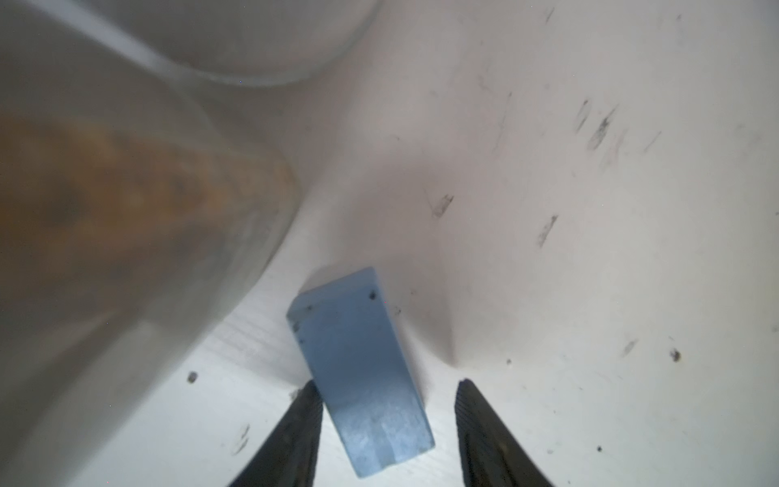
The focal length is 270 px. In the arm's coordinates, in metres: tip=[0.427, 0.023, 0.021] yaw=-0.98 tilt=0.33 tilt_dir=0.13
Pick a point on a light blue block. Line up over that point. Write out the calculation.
Light blue block: pixel (358, 370)
Spot straight below the gripper: (387, 392)
Offset right in the image ≈ -0.011 m
Offset up in the image ≈ 0.014 m
Image right, in the arm's axes = (cos(yaw), sin(yaw)) = (cos(-0.98), sin(-0.98)) = (0.557, -0.830)
Image up, in the arm's axes = (-sin(yaw), cos(yaw)) = (0.830, 0.557)
Move = offset right * image right + offset up * image up = -0.011 * (0.557, -0.830) + 0.014 * (0.830, 0.557) = (0.005, 0.017) m
Target = tip + move = (0.427, 0.023) + (0.005, 0.017) = (0.432, 0.040) m
Distance to move = sqrt(0.005^2 + 0.017^2) = 0.018 m
Lined up before moving (within 0.02 m)? 0.018 < 0.02, so yes
